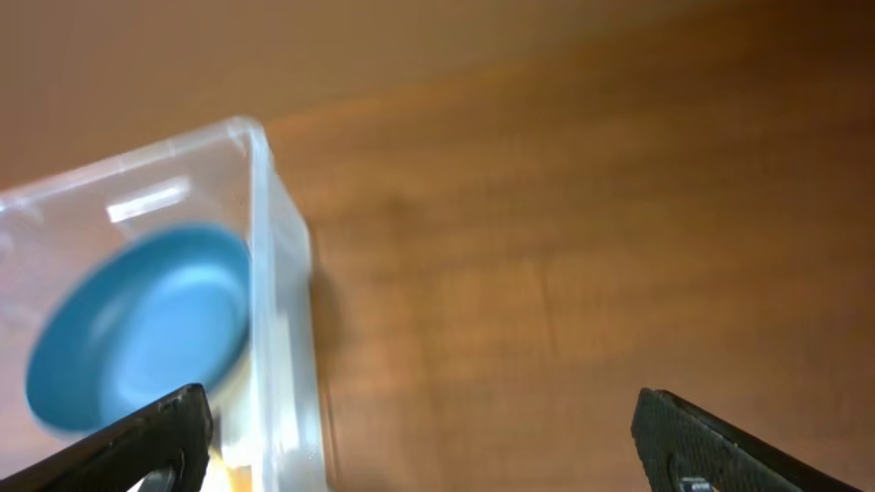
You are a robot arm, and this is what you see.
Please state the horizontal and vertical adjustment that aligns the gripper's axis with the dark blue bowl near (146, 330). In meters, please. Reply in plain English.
Aligning the claw with the dark blue bowl near (146, 330) in the tool frame takes 0.280 metres to the left and 0.182 metres down.
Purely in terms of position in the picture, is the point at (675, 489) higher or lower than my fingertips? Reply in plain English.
In the picture, the point at (675, 489) appears lower than the fingertips.
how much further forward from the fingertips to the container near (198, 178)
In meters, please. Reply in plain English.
Depth-wise, along the approach, the container lies in front of the fingers by 0.335 metres.
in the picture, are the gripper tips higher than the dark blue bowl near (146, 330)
No.
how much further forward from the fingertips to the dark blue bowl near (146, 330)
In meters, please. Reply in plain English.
Depth-wise, along the approach, the dark blue bowl lies in front of the fingers by 0.281 metres.
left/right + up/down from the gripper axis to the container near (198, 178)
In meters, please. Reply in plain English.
To center the container near (198, 178) on the tool axis, the gripper moves 0.226 metres to the left and 0.046 metres down.
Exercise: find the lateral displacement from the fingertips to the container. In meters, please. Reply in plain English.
The lateral offset of the container from the gripper fingertips is 0.226 metres to the left.
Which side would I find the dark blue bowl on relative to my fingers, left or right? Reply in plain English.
Relative to the gripper, the dark blue bowl is on the left.
